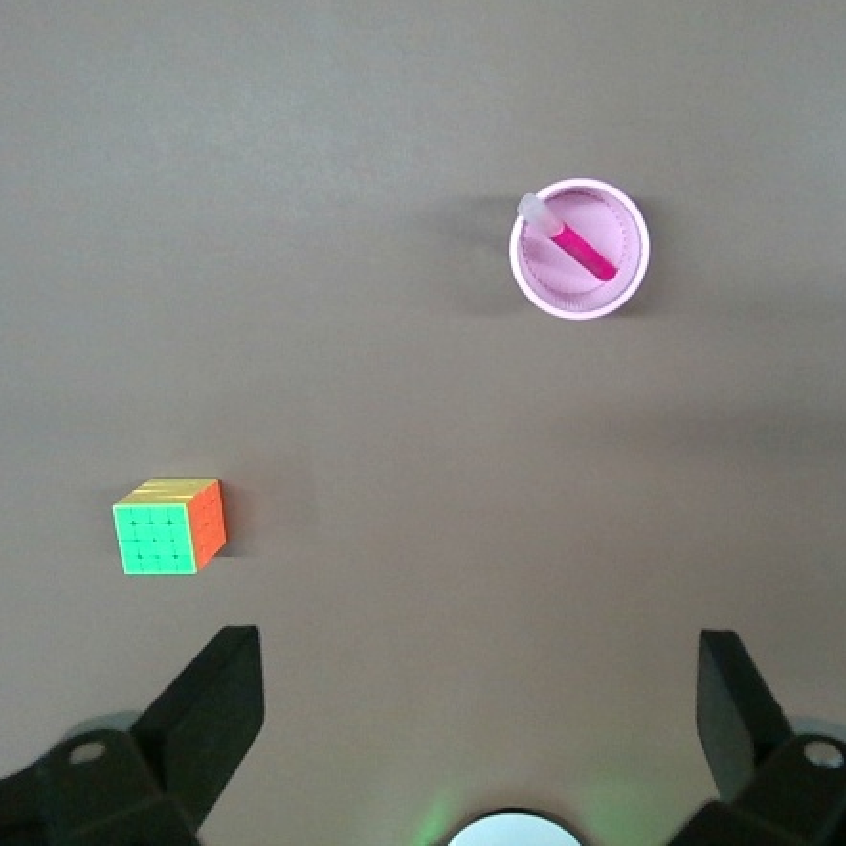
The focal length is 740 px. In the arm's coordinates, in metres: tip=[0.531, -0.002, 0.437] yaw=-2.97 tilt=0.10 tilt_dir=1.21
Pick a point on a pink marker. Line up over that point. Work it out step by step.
Pink marker: at (544, 222)
Spot straight below the gripper: (540, 378)
Offset right in the image ≈ 0.008 m
Offset up in the image ≈ 0.115 m
Image right, in the arm's axes = (cos(yaw), sin(yaw)) = (cos(-2.97), sin(-2.97)) = (-0.985, -0.171)
Image up, in the arm's axes = (-sin(yaw), cos(yaw)) = (0.171, -0.985)
Move = offset right × image right + offset up × image up = 0.008 × (-0.985, -0.171) + 0.115 × (0.171, -0.985) = (0.012, -0.115) m
Goal = tip + move = (0.531, -0.002) + (0.012, -0.115) = (0.543, -0.117) m
Distance to move = √(0.012² + (-0.115)²) = 0.116 m
Lined up before moving (within 0.02 m)? 0.116 ≥ 0.02, so no
